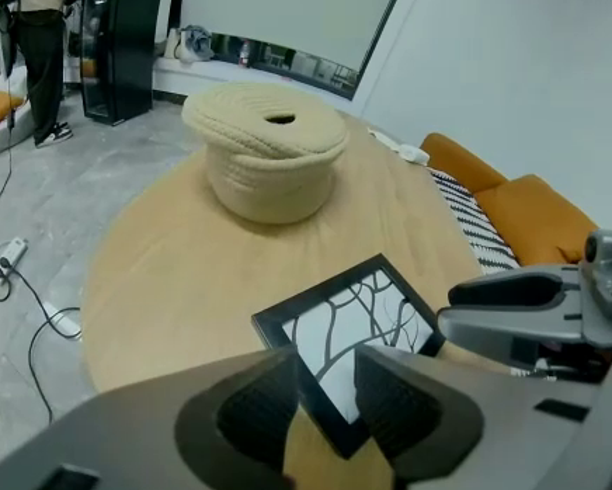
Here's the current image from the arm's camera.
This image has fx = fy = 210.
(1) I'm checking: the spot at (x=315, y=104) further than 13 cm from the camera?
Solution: Yes
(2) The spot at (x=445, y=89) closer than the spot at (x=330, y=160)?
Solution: No
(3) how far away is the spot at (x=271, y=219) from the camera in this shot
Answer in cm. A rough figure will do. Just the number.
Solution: 21
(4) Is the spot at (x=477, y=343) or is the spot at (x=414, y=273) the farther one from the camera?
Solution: spot at (x=414, y=273)
